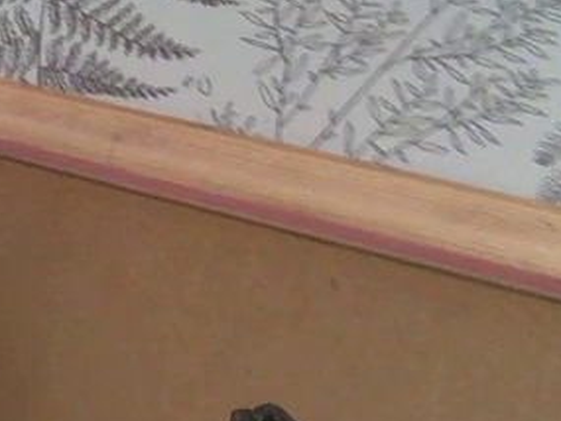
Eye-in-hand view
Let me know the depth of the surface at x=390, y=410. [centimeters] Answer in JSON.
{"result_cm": 17.8}
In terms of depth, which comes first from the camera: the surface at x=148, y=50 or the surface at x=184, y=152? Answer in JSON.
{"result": "surface at x=184, y=152"}
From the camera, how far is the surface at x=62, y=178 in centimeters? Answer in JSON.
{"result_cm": 19.1}
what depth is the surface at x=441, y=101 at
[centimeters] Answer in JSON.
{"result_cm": 21.5}
